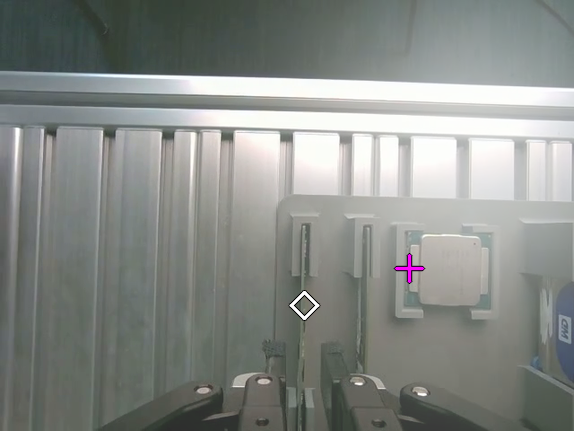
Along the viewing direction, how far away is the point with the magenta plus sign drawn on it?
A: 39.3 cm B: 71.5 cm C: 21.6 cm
C
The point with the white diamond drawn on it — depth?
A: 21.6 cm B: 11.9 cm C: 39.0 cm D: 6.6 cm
A
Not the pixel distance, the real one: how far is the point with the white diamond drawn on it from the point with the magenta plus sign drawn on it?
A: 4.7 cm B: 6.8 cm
B
